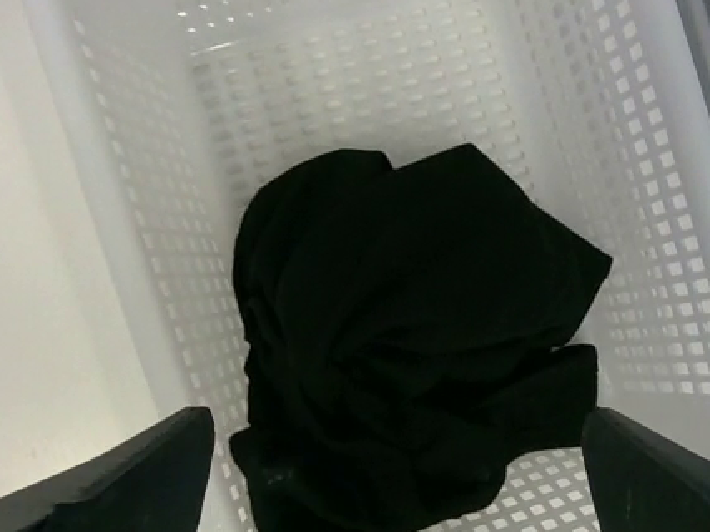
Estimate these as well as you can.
Gripper pointing at the white basket near 215,59 with under 2 inches of offset from its axis?

no

Please find the distance between the black garment near 409,298 and the gripper's fingertips. I need it in inches. Use a full sentence.

Distance from the claw tips to the black garment near 409,298 is estimated at 6 inches.

